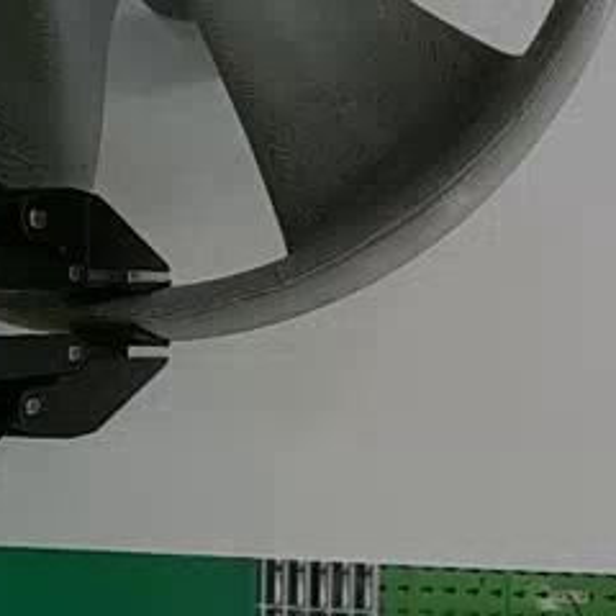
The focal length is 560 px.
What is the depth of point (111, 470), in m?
0.310
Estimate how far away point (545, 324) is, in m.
0.300
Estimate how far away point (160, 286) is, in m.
0.148
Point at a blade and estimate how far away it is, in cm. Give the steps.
Position in the image: (358, 83)
Edge pixels: (244, 125), (464, 33)
Size in pixels = sqrt((464 - 244)^2 + (125 - 33)^2) = 238 px
True size: about 6.8 cm
Depth = focal length * true size / size in pixels = 560 * 6.8 / 238 = 16.0 cm
